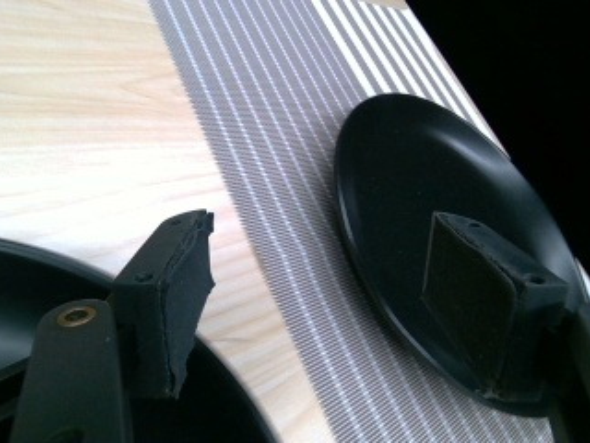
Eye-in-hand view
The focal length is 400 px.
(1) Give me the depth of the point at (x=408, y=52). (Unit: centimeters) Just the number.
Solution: 39.0
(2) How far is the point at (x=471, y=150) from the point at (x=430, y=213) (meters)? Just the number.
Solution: 0.081
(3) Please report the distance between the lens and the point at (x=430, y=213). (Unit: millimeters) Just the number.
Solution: 274
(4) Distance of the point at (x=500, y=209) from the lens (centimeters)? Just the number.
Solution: 31.1
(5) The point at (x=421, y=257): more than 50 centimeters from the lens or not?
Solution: Nope
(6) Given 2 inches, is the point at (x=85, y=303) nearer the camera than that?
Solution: Nope
